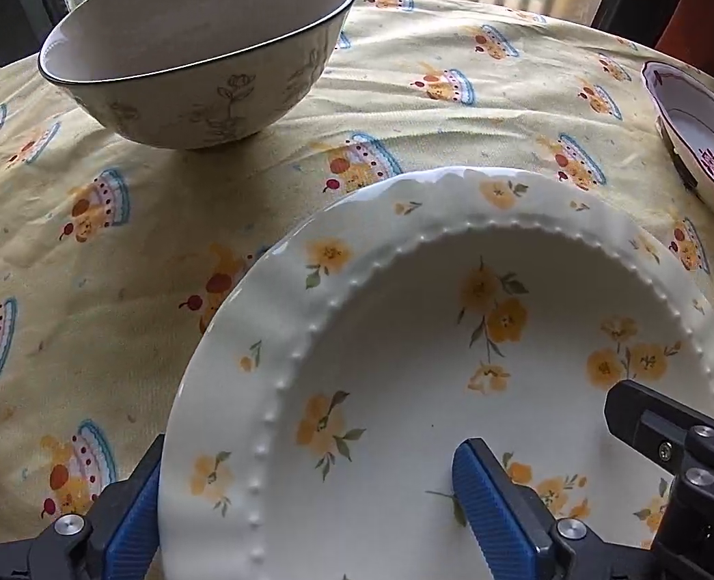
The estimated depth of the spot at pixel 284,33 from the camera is 16 centimeters.
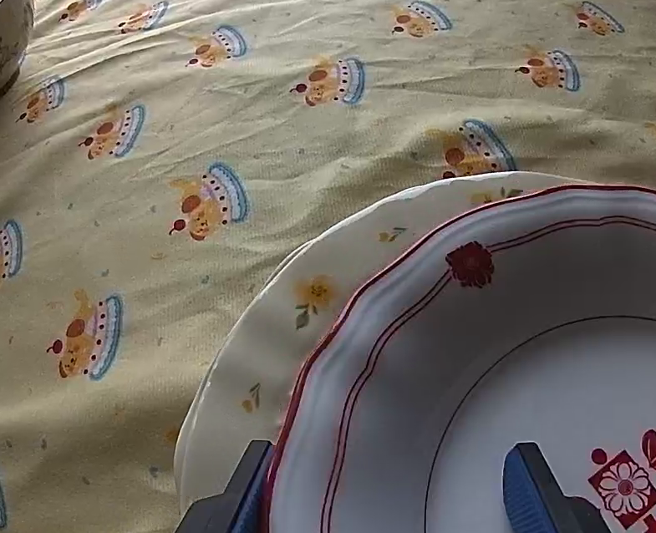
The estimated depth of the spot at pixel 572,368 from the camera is 12 centimeters.
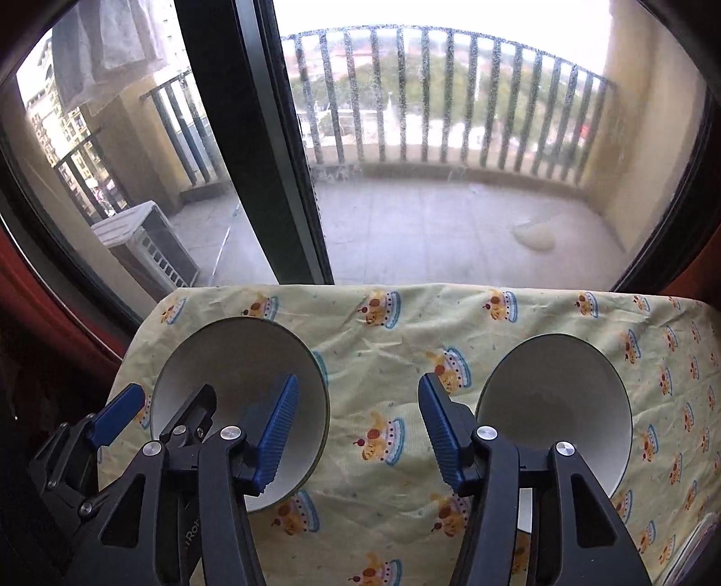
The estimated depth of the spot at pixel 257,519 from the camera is 16 centimeters.
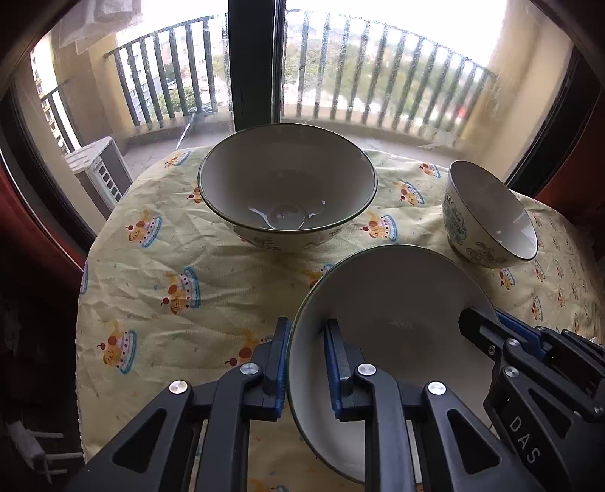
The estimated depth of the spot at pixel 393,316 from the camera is 13 centimeters.
